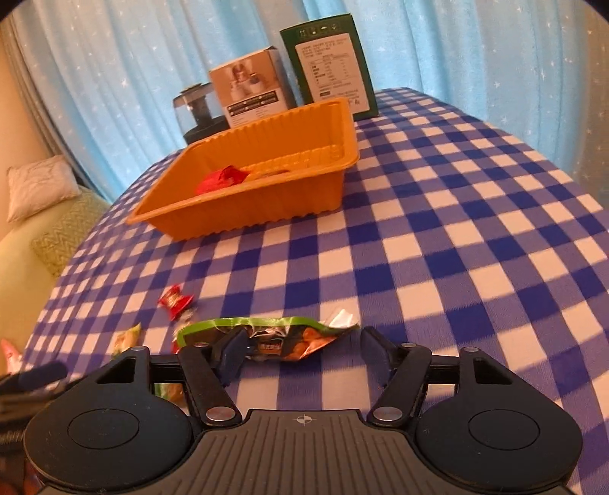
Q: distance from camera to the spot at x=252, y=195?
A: It's about 0.266 m away.
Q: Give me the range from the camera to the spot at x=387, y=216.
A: Maybe 0.257 m.
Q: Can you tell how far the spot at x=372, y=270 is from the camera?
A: That's 0.217 m.
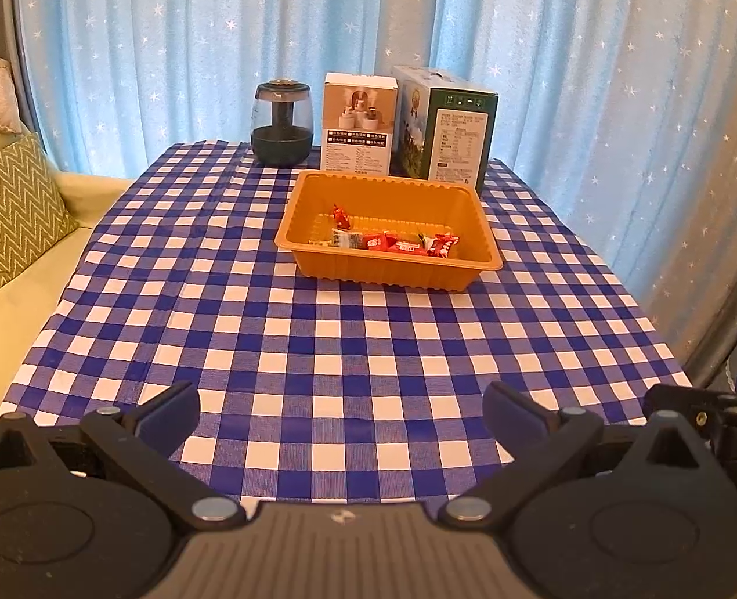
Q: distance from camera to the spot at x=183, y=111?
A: It's about 1.108 m away.
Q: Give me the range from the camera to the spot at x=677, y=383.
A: Maybe 0.450 m.
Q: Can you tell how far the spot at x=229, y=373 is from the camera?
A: That's 0.419 m.
